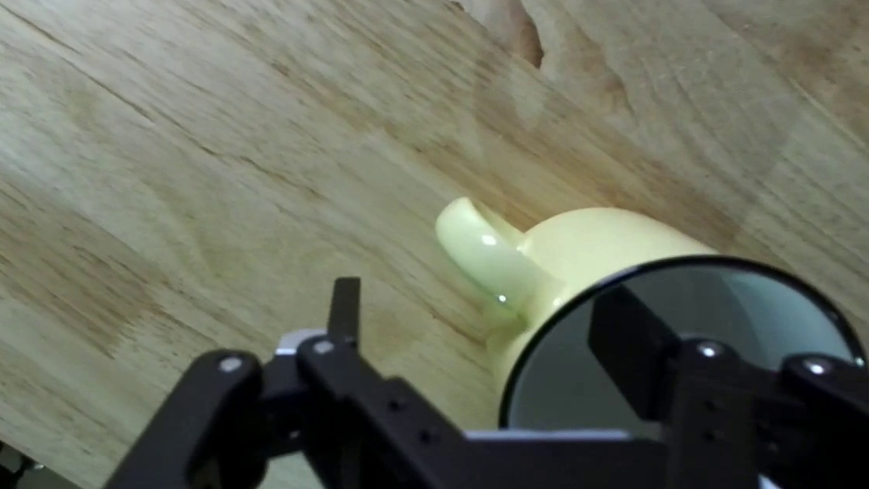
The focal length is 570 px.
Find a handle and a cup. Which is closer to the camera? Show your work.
Handle: pixel (481, 240), depth ≈ 16.1 cm
Cup: pixel (722, 298), depth ≈ 18.9 cm
Compare the depths: 16.1 < 18.9
Answer: handle
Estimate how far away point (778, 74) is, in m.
0.21
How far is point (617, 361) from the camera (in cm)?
14.7
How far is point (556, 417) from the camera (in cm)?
22.1
